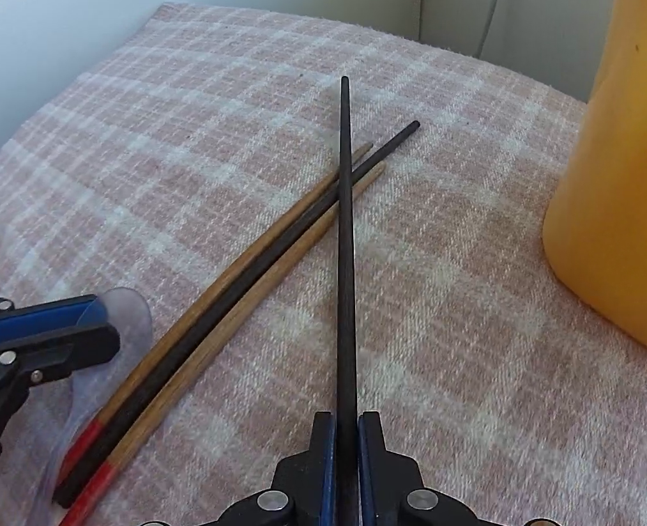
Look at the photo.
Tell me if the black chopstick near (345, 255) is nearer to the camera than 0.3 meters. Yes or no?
Yes.
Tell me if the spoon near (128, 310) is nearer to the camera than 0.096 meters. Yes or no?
No.
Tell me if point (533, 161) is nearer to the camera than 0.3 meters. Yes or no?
Yes.
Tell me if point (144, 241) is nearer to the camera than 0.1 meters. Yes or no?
No.
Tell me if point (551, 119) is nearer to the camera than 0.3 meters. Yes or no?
Yes.
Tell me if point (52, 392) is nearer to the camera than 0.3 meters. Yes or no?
Yes.
